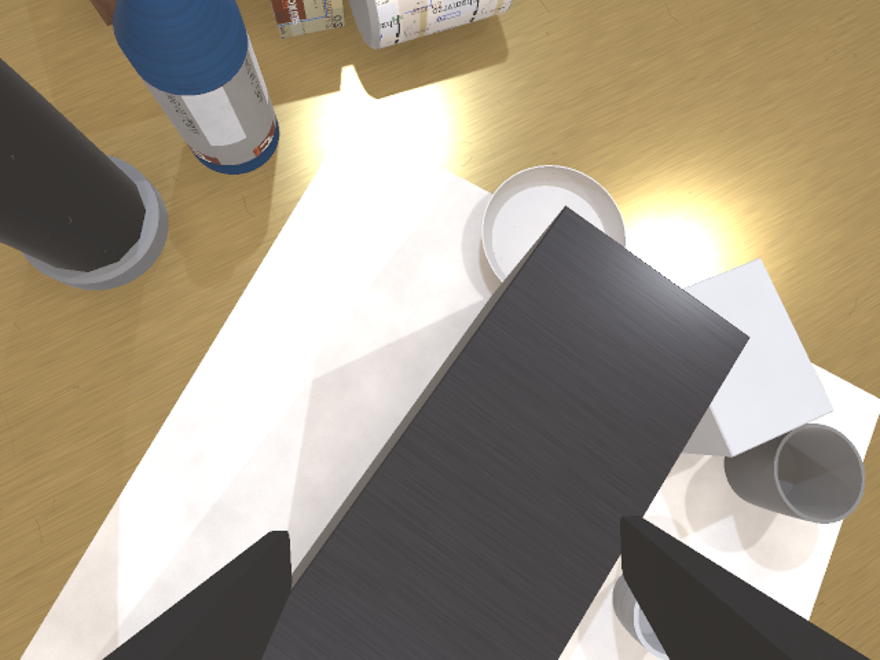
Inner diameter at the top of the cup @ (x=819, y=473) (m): 0.056
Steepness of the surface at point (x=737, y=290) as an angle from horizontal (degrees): 0
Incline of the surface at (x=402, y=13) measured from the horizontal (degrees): 68
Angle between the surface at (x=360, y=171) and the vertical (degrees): 90
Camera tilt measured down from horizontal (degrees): 79
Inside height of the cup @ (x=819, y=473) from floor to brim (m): 0.054
